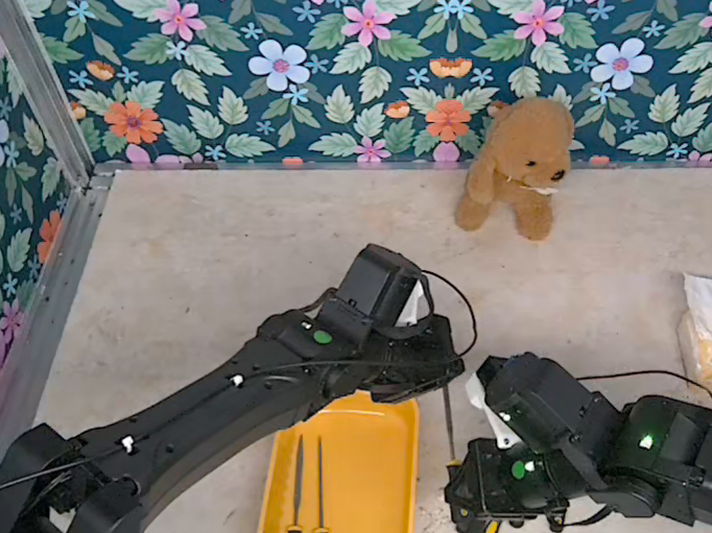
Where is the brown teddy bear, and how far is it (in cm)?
(522, 162), 101.8 cm
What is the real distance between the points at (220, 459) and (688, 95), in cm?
91.9
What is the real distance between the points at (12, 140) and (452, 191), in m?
0.647
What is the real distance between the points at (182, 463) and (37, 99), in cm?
83.1
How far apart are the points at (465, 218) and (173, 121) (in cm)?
48.0
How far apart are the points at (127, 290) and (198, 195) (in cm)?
19.3
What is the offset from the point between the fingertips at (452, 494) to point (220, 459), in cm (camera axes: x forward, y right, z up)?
-21.8, -17.8, 9.9
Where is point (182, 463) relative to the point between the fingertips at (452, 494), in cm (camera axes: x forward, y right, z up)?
-26.2, -19.2, 10.9
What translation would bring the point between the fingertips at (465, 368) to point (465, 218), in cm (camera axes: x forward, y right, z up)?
29.9, 2.2, 17.3
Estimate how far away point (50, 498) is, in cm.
47.9
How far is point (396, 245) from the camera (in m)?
1.141
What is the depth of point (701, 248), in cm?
113.5
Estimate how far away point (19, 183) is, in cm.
110.3
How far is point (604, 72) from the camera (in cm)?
114.0
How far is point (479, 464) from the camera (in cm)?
67.1
